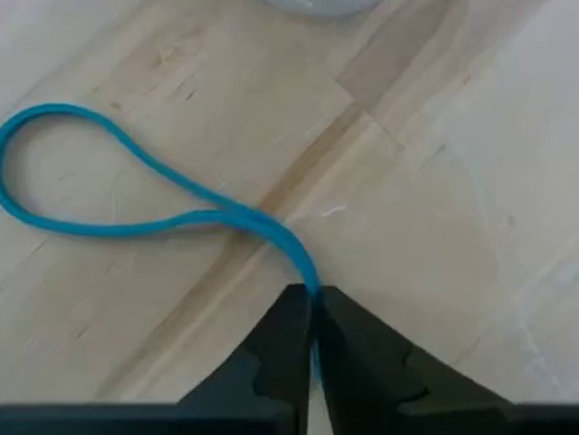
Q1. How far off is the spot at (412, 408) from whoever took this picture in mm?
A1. around 56 millimeters

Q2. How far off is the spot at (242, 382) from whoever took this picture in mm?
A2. around 62 millimeters

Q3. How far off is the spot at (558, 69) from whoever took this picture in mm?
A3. around 87 millimeters

